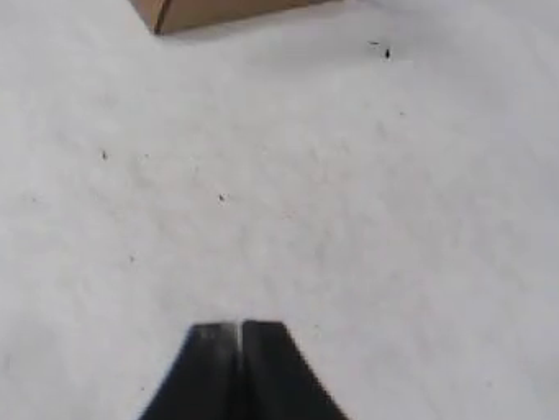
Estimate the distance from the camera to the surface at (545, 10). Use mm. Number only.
606
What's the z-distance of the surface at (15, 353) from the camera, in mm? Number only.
287
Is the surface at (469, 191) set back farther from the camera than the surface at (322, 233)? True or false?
True.
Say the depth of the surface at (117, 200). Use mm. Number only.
343
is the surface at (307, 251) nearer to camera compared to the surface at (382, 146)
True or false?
True.
